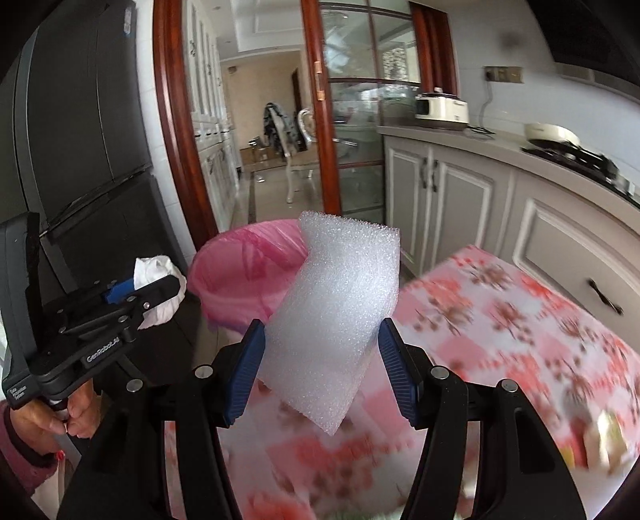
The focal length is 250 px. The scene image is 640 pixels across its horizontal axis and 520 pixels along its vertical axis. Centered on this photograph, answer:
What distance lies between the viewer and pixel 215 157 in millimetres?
1808

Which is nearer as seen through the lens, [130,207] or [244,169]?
[130,207]

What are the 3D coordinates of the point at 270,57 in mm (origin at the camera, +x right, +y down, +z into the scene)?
(-1034, -4105, 3545)

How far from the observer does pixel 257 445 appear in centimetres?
19.4

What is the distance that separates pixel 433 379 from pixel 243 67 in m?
5.874

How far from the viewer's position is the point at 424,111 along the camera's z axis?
93.5cm

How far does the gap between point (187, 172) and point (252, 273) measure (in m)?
0.857

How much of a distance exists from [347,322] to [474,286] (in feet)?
1.072

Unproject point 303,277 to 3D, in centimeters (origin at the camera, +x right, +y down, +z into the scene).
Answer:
(-1.1, 0.7, 14.1)

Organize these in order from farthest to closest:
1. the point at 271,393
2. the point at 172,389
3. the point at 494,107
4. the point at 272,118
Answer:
the point at 272,118 > the point at 494,107 > the point at 271,393 > the point at 172,389

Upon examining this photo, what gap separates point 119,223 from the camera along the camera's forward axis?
592mm

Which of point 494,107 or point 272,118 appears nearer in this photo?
point 494,107

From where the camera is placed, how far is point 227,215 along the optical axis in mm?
2058

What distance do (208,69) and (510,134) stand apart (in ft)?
8.123

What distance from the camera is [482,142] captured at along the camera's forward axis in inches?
20.29

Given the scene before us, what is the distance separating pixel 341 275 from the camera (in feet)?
0.446

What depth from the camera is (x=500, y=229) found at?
1.880 ft
